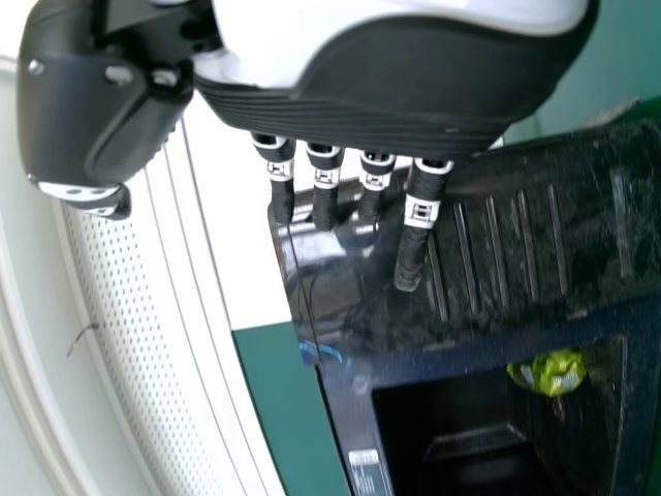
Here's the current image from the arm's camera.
Please tell me whether the spot at pixel (340,434) or the spot at pixel (473,269) is farther from the camera.
The spot at pixel (340,434).
What distance separates the spot at pixel (280,326) from the camera, in mm?
687 mm.
For this image, determine the depth of the spot at pixel (271,405). In mm, please.
704 mm.
Camera distance of the spot at pixel (639,17), in mm?
198 mm.
So which is further, the spot at pixel (598,481) or the spot at pixel (178,358)?
The spot at pixel (178,358).
How far from the spot at pixel (473,269) is the spot at pixel (639,17), in mm?
218 mm.
What is the true 3D distance from the spot at pixel (340,434) to the spot at pixel (280,326), in mm?
447 mm.
